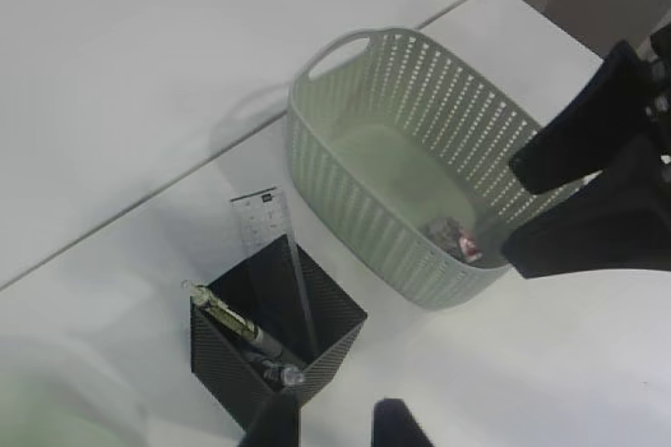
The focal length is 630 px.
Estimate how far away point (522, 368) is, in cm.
48.5
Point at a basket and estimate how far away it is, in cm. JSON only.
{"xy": [403, 137], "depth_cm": 57.7}
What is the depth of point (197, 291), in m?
0.333
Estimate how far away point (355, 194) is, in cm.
43.7
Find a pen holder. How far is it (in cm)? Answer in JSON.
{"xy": [267, 300], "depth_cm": 41.1}
